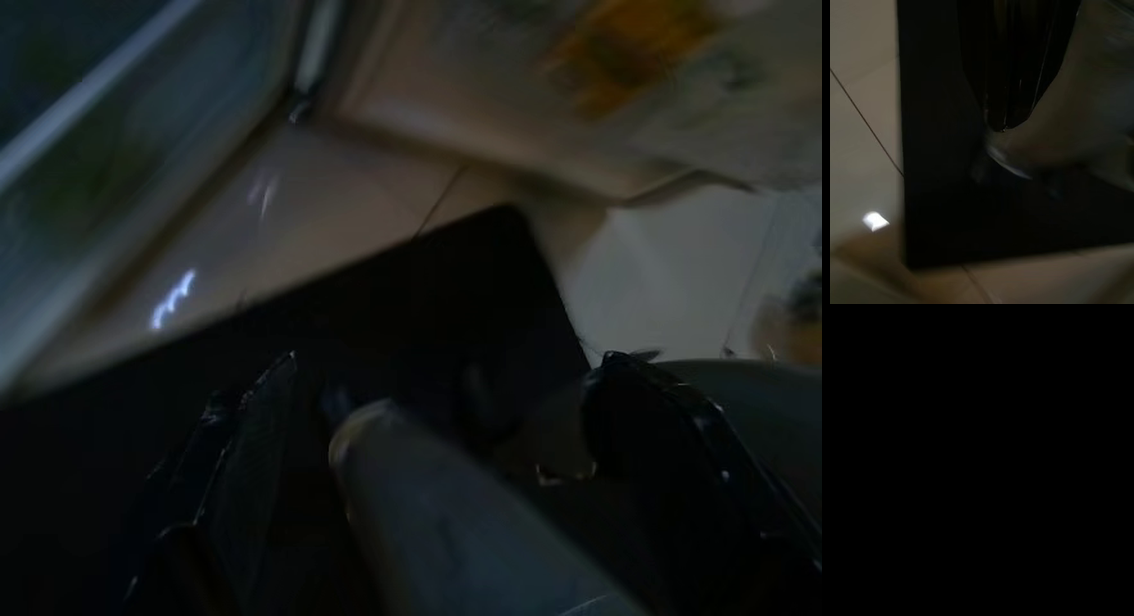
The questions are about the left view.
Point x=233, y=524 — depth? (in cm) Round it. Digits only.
7

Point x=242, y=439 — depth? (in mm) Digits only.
79

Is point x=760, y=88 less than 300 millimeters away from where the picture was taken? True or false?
false

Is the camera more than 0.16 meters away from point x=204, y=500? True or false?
false

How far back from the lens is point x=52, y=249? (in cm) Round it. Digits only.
43

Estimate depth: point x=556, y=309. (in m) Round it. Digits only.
0.78

